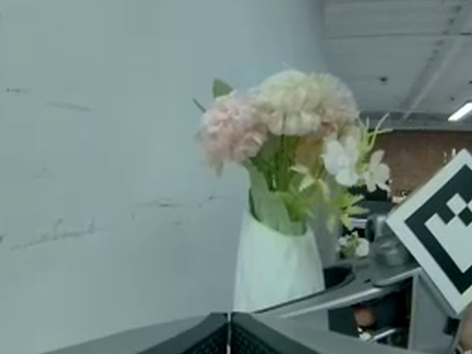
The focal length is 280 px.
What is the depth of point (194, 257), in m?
0.368
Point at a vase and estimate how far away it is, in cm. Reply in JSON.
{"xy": [281, 270], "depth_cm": 18.7}
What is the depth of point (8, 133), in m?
0.150
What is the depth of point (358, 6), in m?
2.072
